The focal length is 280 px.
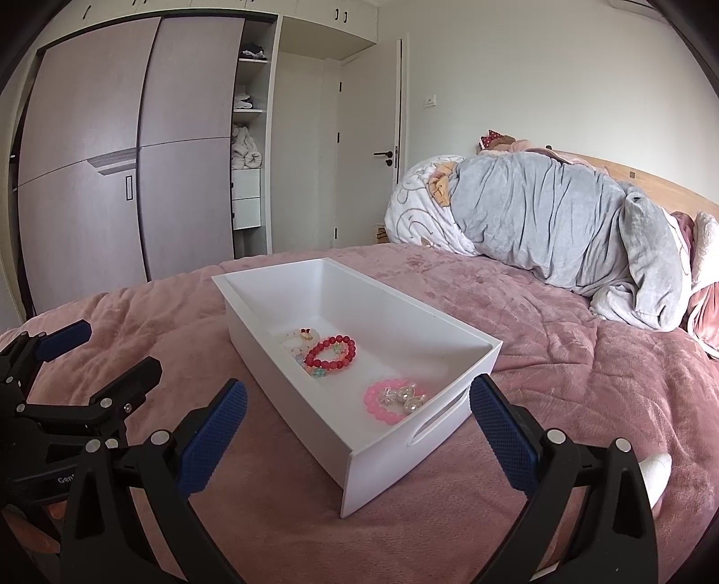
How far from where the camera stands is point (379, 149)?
190.4 cm

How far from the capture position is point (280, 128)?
1.988 m

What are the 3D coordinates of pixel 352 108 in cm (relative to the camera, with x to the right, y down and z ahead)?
(-6.2, -167.6, 201.1)

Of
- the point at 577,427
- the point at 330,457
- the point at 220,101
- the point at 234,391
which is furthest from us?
the point at 220,101

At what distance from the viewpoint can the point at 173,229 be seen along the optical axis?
131.8 cm

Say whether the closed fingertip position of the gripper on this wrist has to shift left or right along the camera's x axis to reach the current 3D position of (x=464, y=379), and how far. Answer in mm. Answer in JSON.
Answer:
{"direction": "right", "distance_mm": 77}

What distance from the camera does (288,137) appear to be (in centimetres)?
206.9

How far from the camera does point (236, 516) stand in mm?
141

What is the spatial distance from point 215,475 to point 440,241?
2.897ft

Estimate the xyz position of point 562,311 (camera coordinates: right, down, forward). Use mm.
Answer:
(478, 31, 521)

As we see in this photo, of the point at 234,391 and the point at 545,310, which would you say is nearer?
the point at 234,391

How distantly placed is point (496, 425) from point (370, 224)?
7.308ft

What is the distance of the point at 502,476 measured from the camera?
0.573 ft

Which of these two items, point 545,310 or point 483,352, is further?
point 545,310

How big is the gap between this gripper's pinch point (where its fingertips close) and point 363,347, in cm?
24.8

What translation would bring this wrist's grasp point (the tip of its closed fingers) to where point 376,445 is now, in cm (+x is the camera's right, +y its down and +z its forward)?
(0.8, 4.3, 0.6)

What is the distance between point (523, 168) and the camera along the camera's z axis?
0.706 metres

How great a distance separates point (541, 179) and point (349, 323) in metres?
0.762

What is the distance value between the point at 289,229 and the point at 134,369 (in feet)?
8.081

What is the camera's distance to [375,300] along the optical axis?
0.342 m

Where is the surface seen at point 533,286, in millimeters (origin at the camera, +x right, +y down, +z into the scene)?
(497, -35, 680)

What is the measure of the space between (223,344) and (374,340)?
0.679 ft

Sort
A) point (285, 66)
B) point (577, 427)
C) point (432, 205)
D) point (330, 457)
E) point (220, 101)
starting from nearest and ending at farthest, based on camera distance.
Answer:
point (330, 457) < point (577, 427) < point (432, 205) < point (220, 101) < point (285, 66)

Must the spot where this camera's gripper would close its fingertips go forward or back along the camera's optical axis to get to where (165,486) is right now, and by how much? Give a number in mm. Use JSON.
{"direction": "back", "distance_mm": 85}

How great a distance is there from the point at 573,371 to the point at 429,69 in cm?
198.3

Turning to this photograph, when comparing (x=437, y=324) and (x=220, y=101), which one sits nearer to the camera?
(x=437, y=324)

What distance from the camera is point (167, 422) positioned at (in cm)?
21.0
